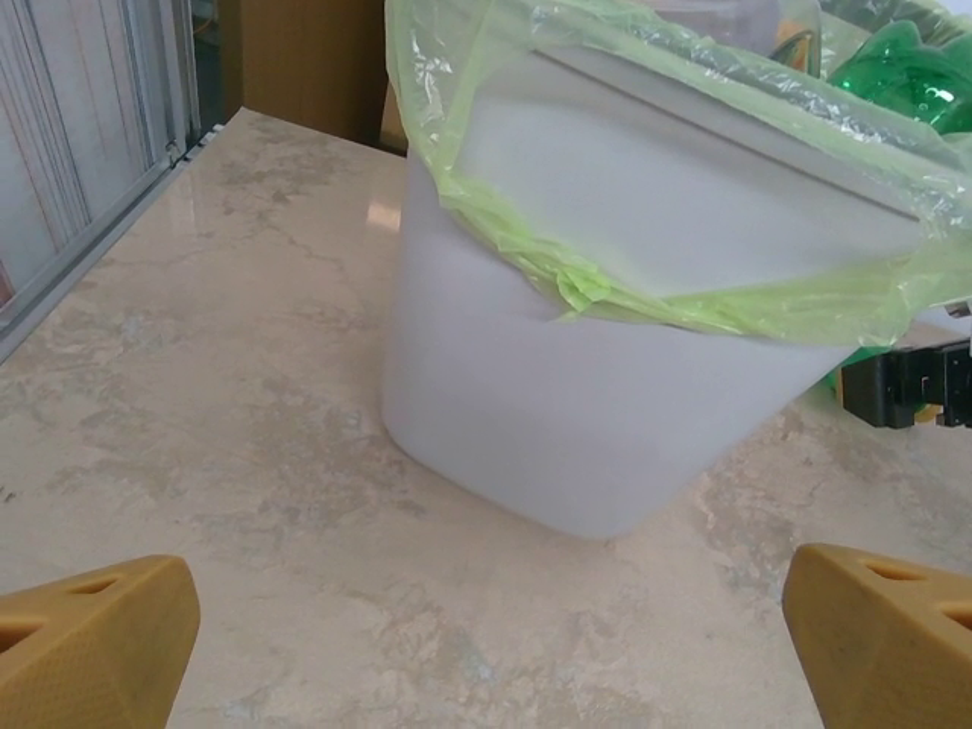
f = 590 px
> Depth to the green bottle at pixel column 916, row 79, please. Answer in centimeters.
24.2 cm.
> Distance and direction, both horizontal and vertical, from the gripper's aim to the green bottle at pixel column 916, row 79, in centimeters?
Right by 17.8 cm, up by 7.0 cm.
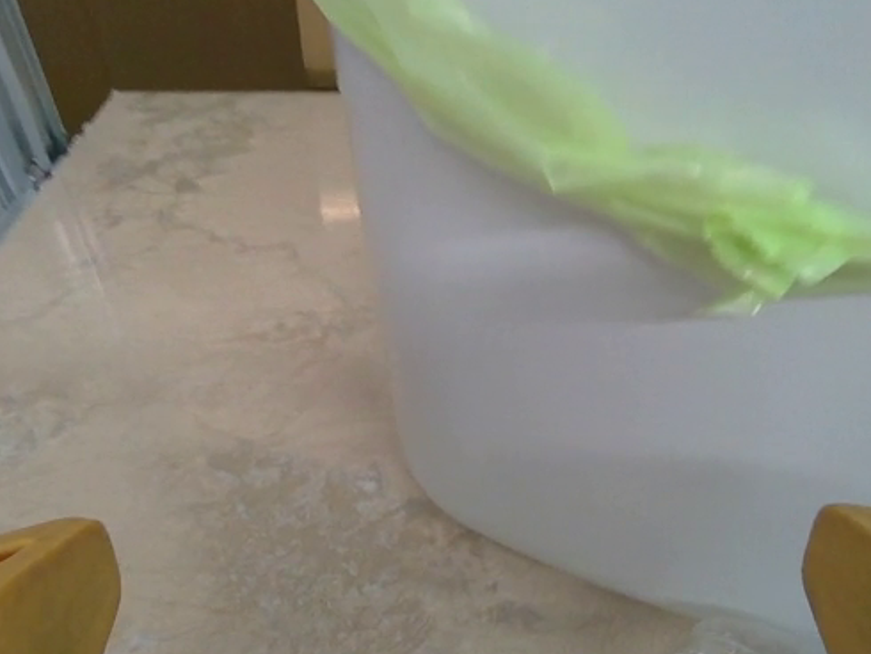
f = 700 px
> Depth to the light green bag liner at pixel column 749, row 226, please. Answer in centimeters.
10.9 cm.
> Distance and direction, both horizontal and vertical, from the gripper's aim to the light green bag liner at pixel column 749, row 226, in centimeters?
Right by 4.7 cm, up by 3.3 cm.
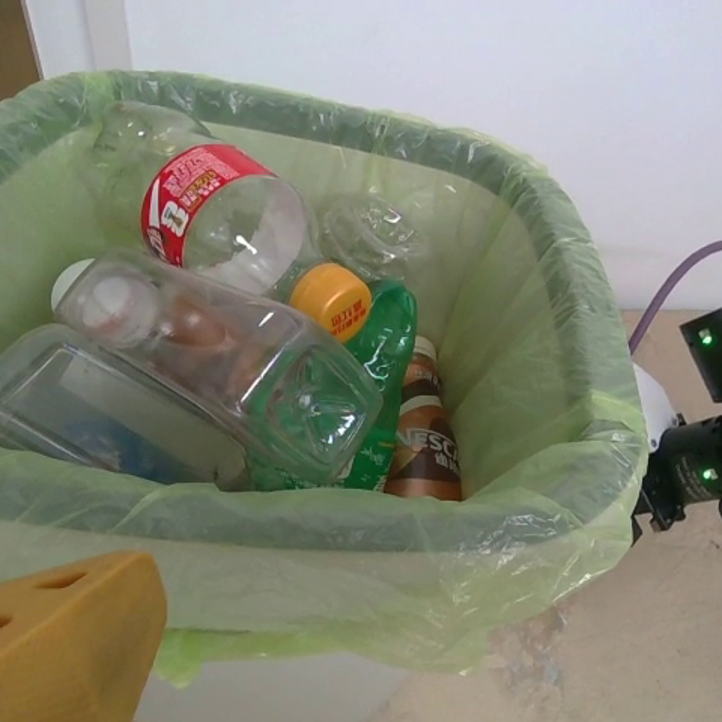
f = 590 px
> Depth to the red label at pixel column 200, row 172, please. Answer in centimeters.
23.0 cm.
> Distance and direction, both horizontal and vertical, from the gripper's aim to the red label at pixel column 200, row 172, in centimeters?
Left by 9.8 cm, up by 3.7 cm.
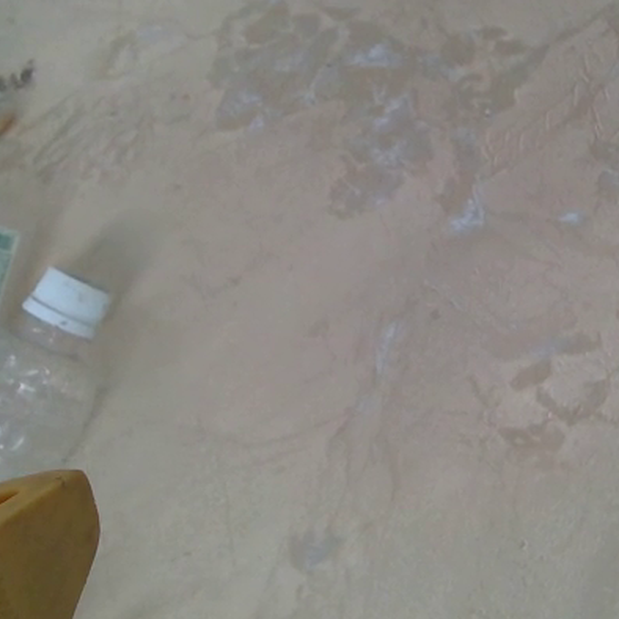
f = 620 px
> Depth to the white cap at pixel column 63, row 302, please. Answer in centimeters.
26.0 cm.
